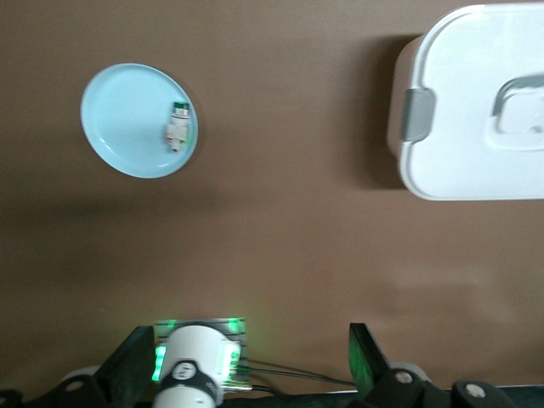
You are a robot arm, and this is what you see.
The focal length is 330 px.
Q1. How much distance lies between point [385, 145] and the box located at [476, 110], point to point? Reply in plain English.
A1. Just about 18.2cm.

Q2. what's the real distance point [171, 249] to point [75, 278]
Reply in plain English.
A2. 21.7cm

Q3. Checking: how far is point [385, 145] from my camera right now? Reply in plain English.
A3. The camera is 58.2cm from point [385, 145].

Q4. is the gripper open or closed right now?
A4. Looks open

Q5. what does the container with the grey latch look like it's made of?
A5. It looks like plastic.

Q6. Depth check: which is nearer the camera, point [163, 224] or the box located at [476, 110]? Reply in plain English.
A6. Should be the box located at [476, 110].

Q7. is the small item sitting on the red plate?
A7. The plate is actually light blue, and yes, the small item is on it.

